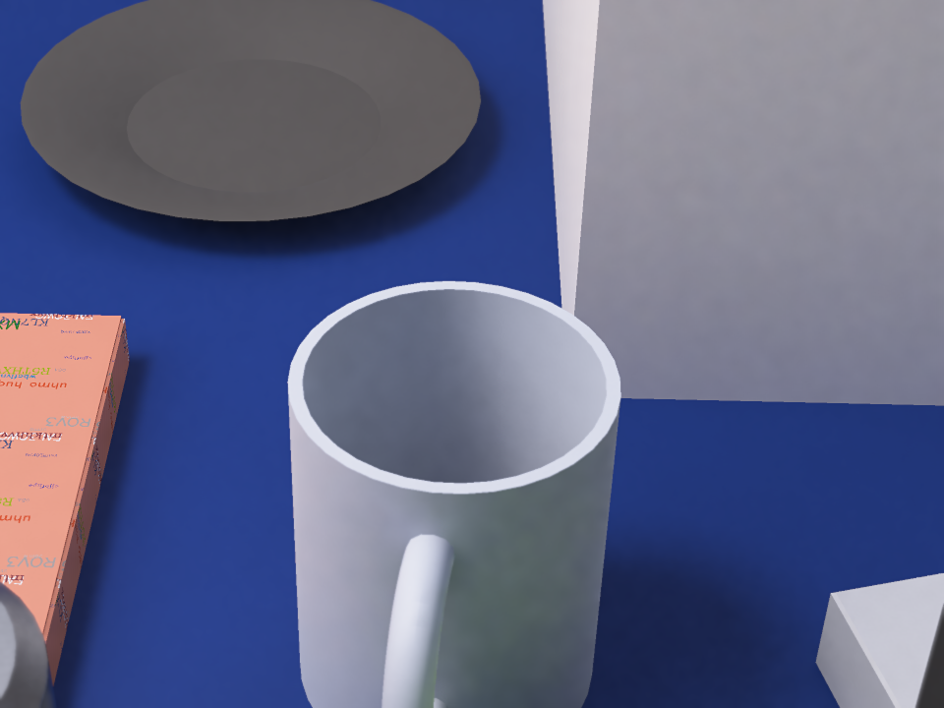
Q1. In terms of depth, which comes first from the camera: the point at (848,275) or the plate at (250,106)?
A: the plate at (250,106) B: the point at (848,275)
A1. B

Q2. Tell me if the point at (897,46) is farther away than the point at (543,518).
A: Yes B: No
A2. A

Q3. Find the distance between the point at (372,48) and the camera.
A: 65.1 centimeters B: 30.7 centimeters C: 138.0 centimeters D: 14.5 centimeters
A3. A

Q4. closest to cam between the point at (637,376) and the point at (479,484)?
A: the point at (479,484) B: the point at (637,376)
A4. A

Q5. I need to know: is the point at (502,439) over 90 centimeters from the camera?
A: No B: Yes
A5. A

